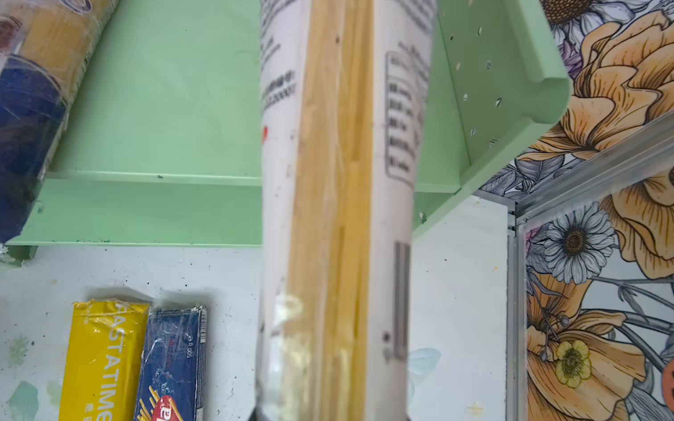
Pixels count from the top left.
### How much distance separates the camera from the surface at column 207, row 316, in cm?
41.5 cm

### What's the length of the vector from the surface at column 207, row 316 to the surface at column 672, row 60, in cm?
59.7 cm

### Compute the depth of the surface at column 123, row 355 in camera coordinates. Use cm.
36.1 cm

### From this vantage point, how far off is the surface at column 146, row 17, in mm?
231 mm

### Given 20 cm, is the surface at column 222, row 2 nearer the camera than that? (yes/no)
No

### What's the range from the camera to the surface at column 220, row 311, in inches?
16.5 in

